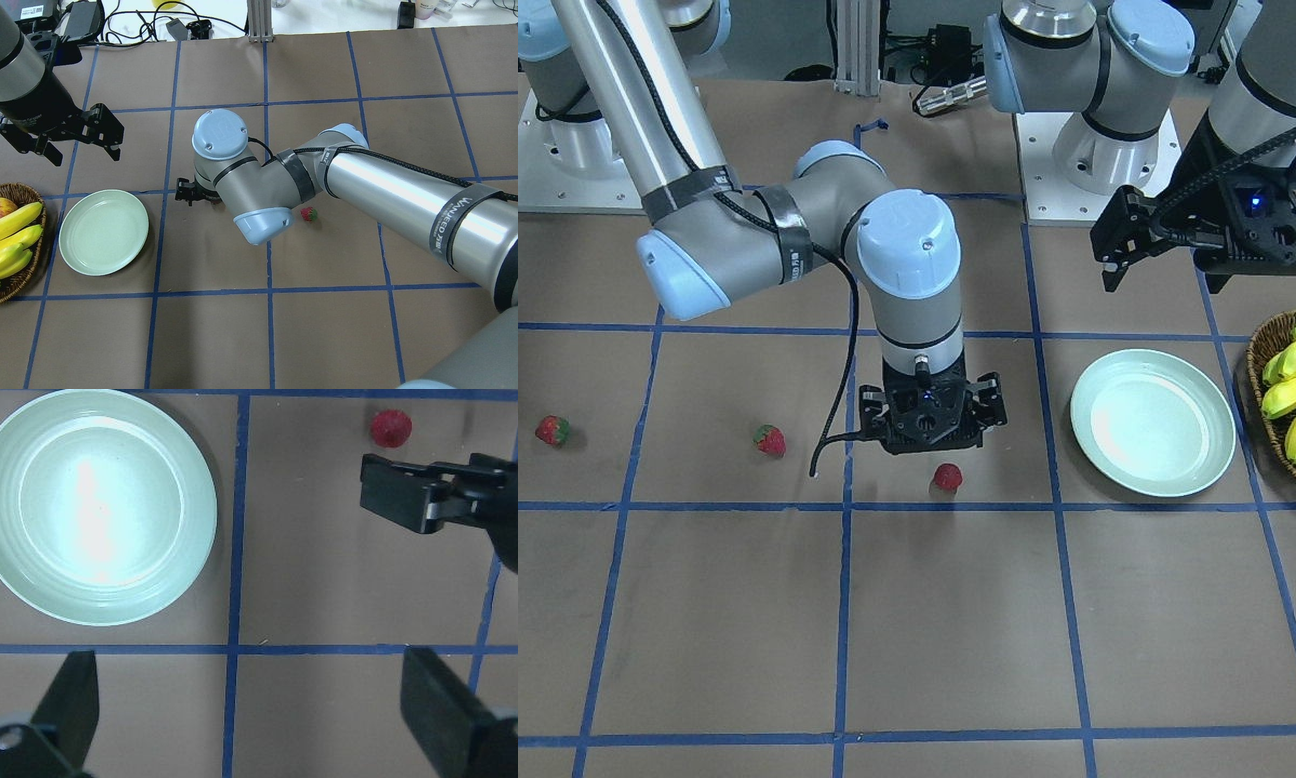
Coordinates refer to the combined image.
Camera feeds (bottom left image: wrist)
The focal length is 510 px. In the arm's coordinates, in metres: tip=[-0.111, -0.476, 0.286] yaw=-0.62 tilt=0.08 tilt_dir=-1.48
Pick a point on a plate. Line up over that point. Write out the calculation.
Plate: pixel (94, 602)
Spot straight below the gripper: (216, 499)
Error right in the picture ≈ -0.108 m
Error up in the picture ≈ -0.090 m
Picture right, in the arm's axes = (cos(yaw), sin(yaw)) = (cos(-0.62), sin(-0.62)) = (0.814, -0.581)
Picture up, in the arm's axes = (-sin(yaw), cos(yaw)) = (0.581, 0.814)
Move = error right * picture right + error up * picture up = -0.108 * (0.814, -0.581) + (-0.090) * (0.581, 0.814) = (-0.140, -0.011) m
New position = tip + move = (-0.111, -0.476) + (-0.140, -0.011) = (-0.251, -0.487) m
Distance to move = sqrt((-0.140)^2 + (-0.011)^2) = 0.140 m
Lined up before the move (within 0.02 m)? 0.140 >= 0.02, so no
